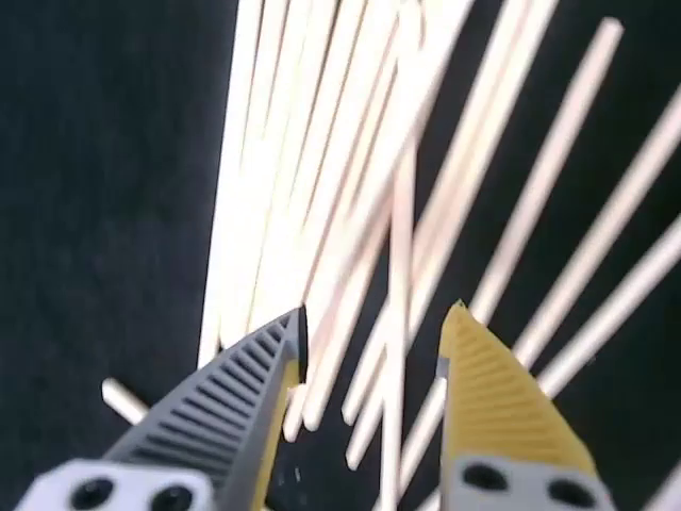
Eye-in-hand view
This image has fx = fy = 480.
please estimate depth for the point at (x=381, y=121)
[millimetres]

roughly 134 mm

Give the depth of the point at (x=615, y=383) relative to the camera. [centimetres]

roughly 16.6 cm

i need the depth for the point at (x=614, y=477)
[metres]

roughly 0.181 m

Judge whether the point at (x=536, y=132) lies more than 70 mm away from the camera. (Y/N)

Y

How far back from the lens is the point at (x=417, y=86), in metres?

roughly 0.132 m

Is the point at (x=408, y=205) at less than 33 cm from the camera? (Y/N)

Y

